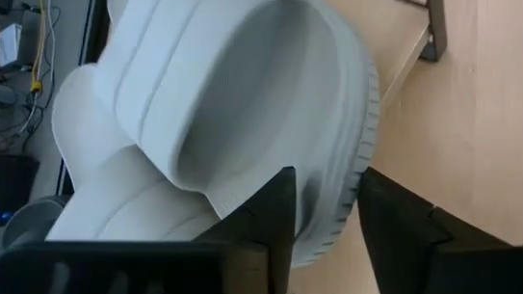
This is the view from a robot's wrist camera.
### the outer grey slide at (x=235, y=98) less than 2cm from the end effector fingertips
Nope

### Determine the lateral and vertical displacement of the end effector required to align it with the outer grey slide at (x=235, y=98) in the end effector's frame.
3.6cm left, 2.2cm up

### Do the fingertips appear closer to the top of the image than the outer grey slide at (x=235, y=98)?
Nope

